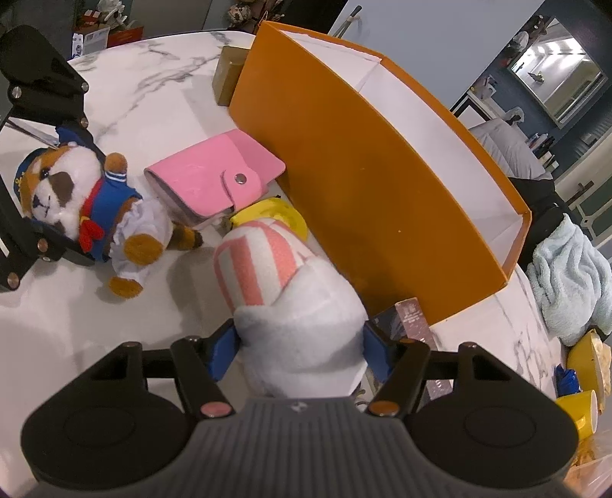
* **the spot at pixel (x=444, y=102) depth (from camera) (centimeters):** 138.4
* **lens-to-striped white plush at pixel (x=290, y=295) distance (centimeters):** 12.0
* **the spot at pixel (x=233, y=39) distance to camera (centimeters):** 42.1
* **viewer distance to the spot at pixel (x=135, y=279) (centimeters):** 13.9
* **point-to-point distance the spot at pixel (x=444, y=102)–the striped white plush at pixel (x=290, y=295) (centimeters):** 180.1
